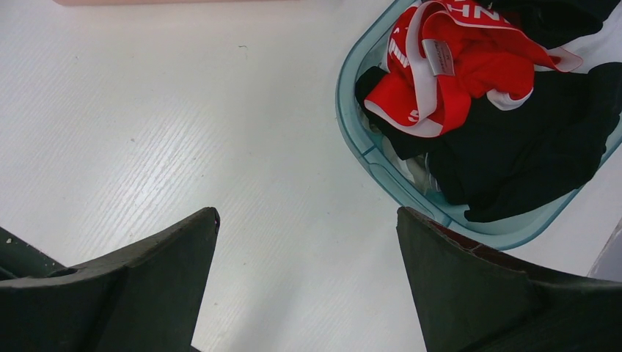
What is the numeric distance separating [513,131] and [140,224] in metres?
0.387

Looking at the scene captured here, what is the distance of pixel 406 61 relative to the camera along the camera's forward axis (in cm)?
28.5

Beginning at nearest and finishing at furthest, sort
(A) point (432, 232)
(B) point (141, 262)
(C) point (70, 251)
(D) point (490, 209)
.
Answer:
(B) point (141, 262), (A) point (432, 232), (D) point (490, 209), (C) point (70, 251)

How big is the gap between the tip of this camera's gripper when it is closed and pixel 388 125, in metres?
0.198

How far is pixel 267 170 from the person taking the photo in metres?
0.356

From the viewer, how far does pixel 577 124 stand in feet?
0.865

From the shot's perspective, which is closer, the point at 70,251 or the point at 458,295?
the point at 458,295

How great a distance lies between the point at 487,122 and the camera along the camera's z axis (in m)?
0.286

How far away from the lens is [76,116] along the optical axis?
1.113ft

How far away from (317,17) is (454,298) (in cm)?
35.2

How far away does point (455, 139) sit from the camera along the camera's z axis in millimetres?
290

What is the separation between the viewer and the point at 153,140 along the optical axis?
1.135ft

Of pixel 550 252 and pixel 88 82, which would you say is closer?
pixel 88 82

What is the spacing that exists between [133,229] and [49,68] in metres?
0.195

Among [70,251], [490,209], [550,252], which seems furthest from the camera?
[550,252]

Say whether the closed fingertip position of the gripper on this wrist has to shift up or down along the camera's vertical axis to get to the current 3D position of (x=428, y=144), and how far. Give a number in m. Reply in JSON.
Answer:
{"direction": "up", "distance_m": 0.049}

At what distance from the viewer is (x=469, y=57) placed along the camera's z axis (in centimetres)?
28.2

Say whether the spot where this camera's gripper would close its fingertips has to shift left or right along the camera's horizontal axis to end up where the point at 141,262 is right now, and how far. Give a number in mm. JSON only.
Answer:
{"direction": "left", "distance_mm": 43}

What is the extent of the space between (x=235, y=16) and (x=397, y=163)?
0.804 feet

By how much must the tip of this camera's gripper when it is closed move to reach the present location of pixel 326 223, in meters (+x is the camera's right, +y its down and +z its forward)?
(0.021, 0.036, 0.212)

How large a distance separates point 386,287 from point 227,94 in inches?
11.25

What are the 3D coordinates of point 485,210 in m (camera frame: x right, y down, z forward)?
(0.178, 0.033, 0.318)

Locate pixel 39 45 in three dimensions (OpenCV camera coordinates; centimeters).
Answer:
(-28.9, -14.2, 33.7)

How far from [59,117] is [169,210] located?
15.3 centimetres

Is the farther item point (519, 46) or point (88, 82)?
point (88, 82)

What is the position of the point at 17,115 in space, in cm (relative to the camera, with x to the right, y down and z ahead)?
(-31.0, -6.5, 33.4)

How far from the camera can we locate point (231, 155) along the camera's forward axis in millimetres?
353
